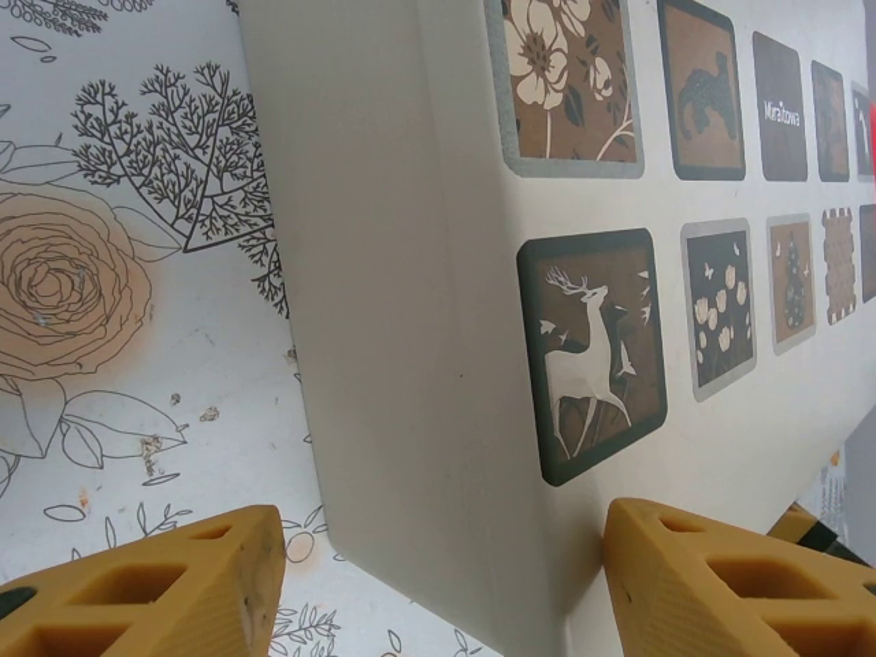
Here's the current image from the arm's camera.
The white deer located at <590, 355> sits 3.9 centimetres from the gripper's fingertips.
